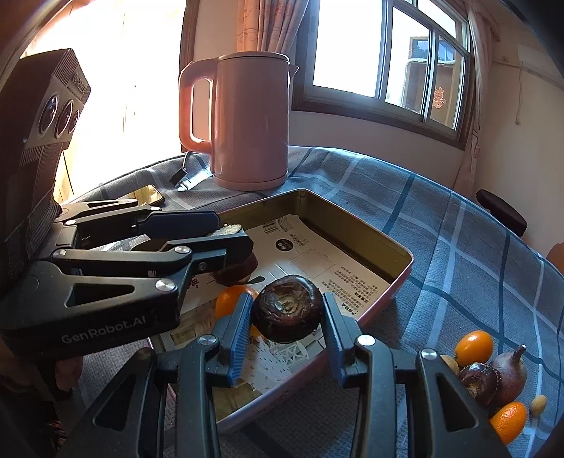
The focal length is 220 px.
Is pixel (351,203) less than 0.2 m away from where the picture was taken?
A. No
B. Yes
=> A
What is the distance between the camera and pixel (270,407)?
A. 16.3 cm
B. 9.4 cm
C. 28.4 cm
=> B
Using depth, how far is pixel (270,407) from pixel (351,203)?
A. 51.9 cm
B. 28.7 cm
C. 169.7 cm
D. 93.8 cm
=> B
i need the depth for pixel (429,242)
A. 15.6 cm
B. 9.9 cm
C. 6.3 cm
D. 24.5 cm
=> D
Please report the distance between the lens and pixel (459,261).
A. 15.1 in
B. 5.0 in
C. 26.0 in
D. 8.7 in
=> D
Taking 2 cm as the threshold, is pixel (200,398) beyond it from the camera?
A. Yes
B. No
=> A
